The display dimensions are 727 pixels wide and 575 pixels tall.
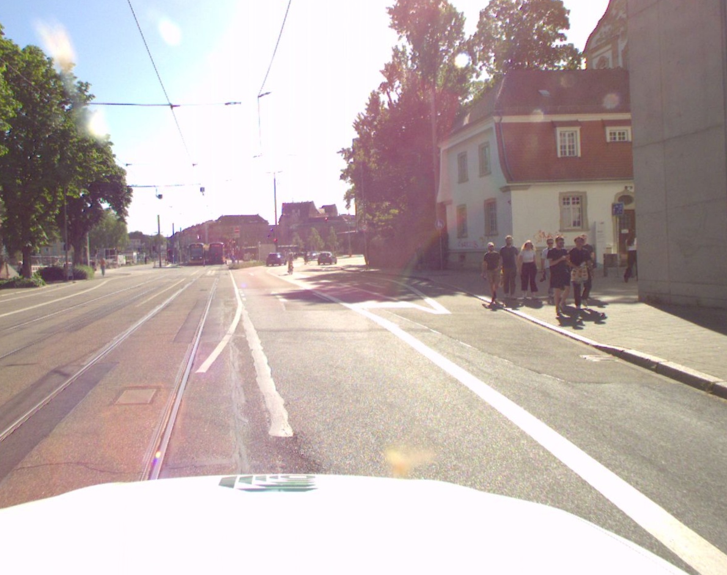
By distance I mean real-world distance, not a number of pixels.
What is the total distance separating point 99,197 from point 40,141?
1590cm

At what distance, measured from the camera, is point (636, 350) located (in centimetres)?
954

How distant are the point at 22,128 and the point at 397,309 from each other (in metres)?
24.8

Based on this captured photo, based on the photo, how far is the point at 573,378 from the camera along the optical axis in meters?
7.99

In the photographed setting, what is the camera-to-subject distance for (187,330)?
38.6ft

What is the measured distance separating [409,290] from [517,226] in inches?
405

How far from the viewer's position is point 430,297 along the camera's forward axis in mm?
19824

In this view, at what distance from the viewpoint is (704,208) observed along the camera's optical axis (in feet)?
46.9

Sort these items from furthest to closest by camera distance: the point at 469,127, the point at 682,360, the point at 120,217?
the point at 120,217, the point at 469,127, the point at 682,360

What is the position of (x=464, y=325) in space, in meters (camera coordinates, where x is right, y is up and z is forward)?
(1.95, -0.74, 13.08)

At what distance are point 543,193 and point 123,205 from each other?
3194cm

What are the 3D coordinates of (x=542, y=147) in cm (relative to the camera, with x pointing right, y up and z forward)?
(855, 700, 3149)

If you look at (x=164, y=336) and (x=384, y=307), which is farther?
(x=384, y=307)

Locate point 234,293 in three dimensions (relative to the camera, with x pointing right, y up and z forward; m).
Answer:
(-5.06, -0.22, 22.12)

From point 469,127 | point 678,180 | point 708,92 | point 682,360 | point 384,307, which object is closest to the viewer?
point 682,360

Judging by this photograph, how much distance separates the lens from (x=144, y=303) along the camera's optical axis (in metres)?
18.5

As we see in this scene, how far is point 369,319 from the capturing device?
13.8 m

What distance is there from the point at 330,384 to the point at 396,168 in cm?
5003

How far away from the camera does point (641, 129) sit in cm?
1594

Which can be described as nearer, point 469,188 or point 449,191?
point 469,188

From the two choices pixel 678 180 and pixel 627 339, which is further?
pixel 678 180

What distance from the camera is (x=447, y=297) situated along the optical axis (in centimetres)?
1981

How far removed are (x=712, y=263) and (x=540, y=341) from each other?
5.49 metres
